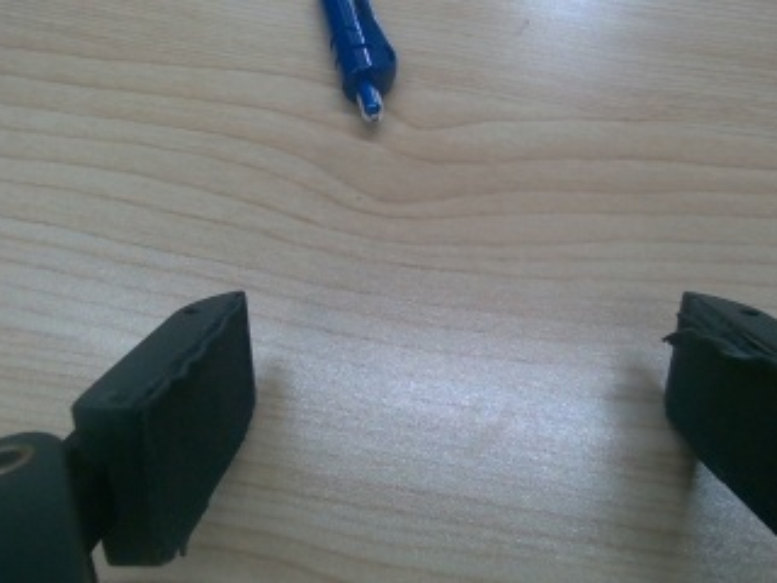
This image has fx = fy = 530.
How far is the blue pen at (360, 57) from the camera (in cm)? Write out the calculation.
Physical size ≈ 1.5 cm
Opposite edges: (338, 63), (392, 49)
Size in the image = √((392 - 338)² + (63 - 49)²) = 56 px
Distance = focal length × physical size / size in the image = 530 × 1.5 / 56 = 14.2 cm
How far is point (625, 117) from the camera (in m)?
0.139
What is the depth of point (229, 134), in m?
0.137
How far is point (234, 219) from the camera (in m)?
0.124
